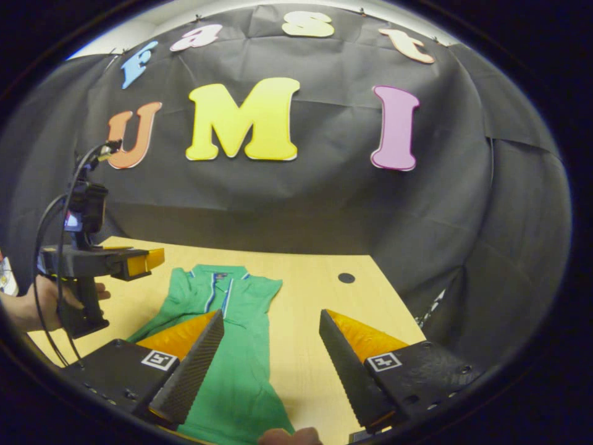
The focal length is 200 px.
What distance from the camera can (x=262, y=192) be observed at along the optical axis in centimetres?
56.3

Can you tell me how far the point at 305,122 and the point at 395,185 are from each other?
34.1 centimetres

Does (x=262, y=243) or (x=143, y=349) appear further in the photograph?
(x=262, y=243)

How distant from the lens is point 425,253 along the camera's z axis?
0.599 m

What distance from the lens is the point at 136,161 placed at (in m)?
0.504

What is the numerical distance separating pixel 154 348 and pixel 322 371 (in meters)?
0.333

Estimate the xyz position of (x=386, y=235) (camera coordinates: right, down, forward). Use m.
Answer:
(0.322, 0.048, 0.648)

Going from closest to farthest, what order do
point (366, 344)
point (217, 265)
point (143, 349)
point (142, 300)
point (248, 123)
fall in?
point (143, 349) < point (366, 344) < point (142, 300) < point (248, 123) < point (217, 265)

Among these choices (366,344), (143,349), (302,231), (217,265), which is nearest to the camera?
(143,349)

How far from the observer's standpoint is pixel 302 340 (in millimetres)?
338

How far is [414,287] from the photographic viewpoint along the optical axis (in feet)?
2.066

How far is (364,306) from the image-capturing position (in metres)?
0.449

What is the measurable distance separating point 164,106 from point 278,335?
2.766 ft

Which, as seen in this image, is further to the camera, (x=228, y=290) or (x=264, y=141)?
(x=264, y=141)

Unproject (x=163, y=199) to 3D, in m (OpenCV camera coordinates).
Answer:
(-0.447, -0.091, 0.557)

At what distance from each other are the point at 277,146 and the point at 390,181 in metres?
0.359

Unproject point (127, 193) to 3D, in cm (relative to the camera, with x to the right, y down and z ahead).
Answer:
(-63.2, -13.5, 53.6)

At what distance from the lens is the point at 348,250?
692mm

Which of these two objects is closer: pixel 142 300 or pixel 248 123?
pixel 142 300

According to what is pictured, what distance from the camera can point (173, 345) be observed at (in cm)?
7.3

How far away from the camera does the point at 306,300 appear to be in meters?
0.461

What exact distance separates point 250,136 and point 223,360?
0.623 m

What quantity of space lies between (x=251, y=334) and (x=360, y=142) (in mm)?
606
